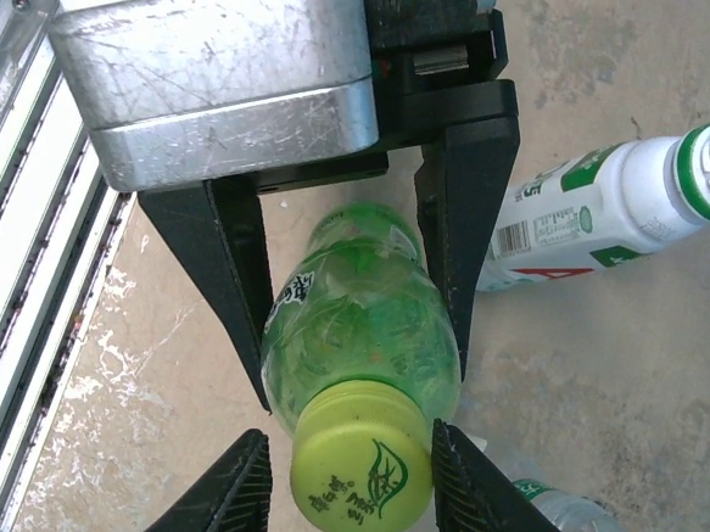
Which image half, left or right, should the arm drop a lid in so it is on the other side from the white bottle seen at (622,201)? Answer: Left.
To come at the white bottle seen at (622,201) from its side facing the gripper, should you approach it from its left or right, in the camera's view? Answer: Left.
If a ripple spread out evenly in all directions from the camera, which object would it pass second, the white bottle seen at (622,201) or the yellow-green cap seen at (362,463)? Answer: The white bottle.
